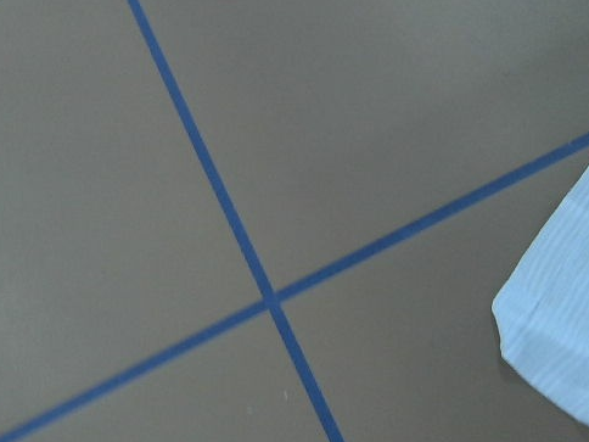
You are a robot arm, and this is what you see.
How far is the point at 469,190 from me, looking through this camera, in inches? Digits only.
18.1

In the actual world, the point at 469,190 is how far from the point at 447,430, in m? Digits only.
0.185

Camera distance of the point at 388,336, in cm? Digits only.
43.3

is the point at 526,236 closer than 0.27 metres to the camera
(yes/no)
No

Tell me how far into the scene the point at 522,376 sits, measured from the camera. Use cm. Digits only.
41.3

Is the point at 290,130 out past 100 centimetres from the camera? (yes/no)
No

